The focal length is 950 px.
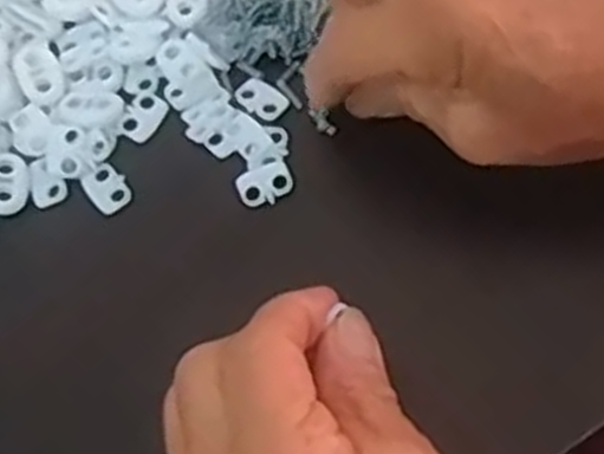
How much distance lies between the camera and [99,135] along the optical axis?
351mm

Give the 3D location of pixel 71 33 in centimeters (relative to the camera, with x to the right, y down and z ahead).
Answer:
(-8.3, -7.1, 36.9)

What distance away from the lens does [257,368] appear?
0.243m

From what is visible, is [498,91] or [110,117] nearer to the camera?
[498,91]

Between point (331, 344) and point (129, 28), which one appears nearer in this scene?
point (331, 344)

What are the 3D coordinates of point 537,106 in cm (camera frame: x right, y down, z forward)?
(6.8, -3.4, 26.7)

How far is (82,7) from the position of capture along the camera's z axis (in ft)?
1.206

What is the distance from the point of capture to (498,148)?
11.06 inches

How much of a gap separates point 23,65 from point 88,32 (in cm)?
2.7

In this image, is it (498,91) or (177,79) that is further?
(177,79)

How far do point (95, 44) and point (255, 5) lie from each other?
0.060 meters

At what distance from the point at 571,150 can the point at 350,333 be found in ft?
0.281

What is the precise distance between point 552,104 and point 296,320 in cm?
9.5

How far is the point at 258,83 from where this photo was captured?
0.354 meters

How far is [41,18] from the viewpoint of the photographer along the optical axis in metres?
0.369

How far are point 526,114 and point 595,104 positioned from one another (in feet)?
0.065

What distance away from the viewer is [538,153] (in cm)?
27.9

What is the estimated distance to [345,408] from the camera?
0.263 metres

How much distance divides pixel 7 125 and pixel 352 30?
14.0 cm

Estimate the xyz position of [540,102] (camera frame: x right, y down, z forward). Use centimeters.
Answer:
(6.8, -3.6, 26.6)

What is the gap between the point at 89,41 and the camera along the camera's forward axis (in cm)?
36.5
